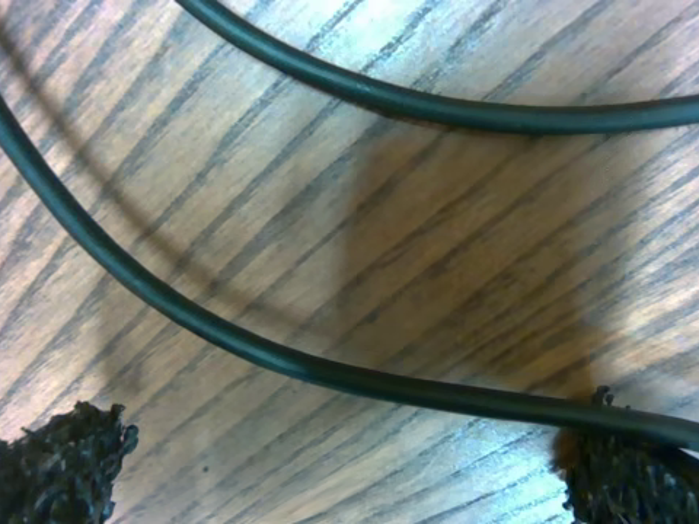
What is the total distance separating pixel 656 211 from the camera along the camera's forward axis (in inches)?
3.36

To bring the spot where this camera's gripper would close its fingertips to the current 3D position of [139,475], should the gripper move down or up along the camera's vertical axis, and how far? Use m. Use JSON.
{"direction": "down", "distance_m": 0.019}

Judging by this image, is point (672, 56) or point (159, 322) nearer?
point (672, 56)

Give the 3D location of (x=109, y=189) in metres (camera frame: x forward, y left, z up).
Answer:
(0.099, 0.050, 0.015)

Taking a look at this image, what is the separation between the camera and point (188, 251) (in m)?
0.100

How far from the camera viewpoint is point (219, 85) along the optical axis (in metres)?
0.090

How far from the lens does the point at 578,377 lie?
0.311 ft

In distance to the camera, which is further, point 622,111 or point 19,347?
point 19,347

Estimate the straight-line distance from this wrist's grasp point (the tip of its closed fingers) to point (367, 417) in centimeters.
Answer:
1.0

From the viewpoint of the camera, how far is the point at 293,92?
0.291 feet

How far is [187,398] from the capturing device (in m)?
0.110

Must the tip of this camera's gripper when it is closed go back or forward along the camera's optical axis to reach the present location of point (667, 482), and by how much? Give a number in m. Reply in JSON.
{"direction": "back", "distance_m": 0.025}

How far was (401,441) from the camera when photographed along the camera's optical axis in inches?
4.13

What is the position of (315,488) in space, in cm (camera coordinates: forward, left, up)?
(11.1, 0.8, -5.3)

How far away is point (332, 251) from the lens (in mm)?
96

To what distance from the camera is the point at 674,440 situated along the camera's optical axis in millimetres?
84

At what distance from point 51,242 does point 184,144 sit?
0.039 metres

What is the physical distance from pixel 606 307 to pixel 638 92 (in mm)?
40

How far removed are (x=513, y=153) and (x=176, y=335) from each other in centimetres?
8.0

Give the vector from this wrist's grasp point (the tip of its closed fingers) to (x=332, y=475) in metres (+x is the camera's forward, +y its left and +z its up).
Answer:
(0.015, 0.004, -0.015)

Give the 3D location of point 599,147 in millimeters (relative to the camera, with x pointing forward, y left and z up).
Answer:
(84, -45, 21)

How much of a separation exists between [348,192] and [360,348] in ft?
0.107

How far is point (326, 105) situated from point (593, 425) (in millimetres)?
78

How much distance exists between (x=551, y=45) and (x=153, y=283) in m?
0.086

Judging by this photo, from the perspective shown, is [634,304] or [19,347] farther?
[19,347]
